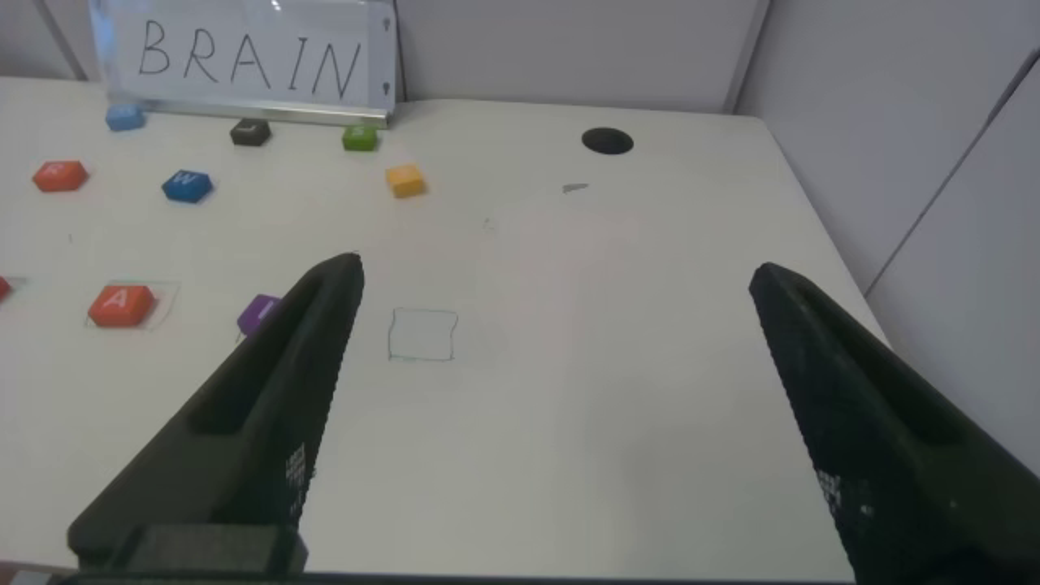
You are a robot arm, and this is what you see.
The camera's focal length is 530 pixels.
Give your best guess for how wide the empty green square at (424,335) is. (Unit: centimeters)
4.8 centimeters
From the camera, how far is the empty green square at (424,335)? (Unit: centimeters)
39.8 centimeters
